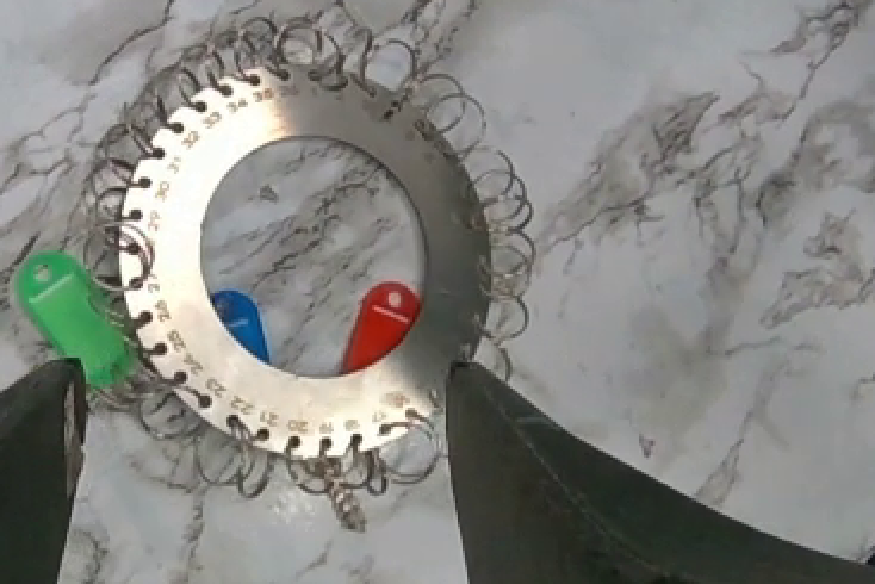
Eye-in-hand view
Which side of the green key at [53, 292] would I tap, left or right as seen in the image, to move it farther from the blue key at [239, 313]? Answer: Right
Which side edge of the image, right or left, would the blue key at [239, 313] reach first if pushed sideways along the shortest route out? Answer: Left
Which vertical line of a 3x3 composition grid lies closer to the green key at [53, 292]: right or left? Answer: Left
